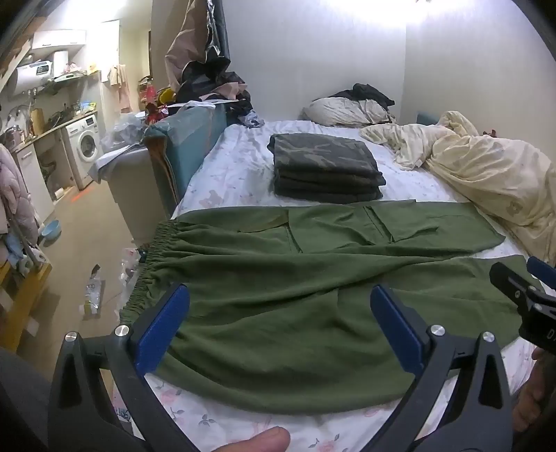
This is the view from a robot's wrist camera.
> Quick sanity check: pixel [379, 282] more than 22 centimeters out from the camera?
yep
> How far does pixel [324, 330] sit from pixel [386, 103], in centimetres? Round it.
172 centimeters
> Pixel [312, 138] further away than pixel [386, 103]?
nope
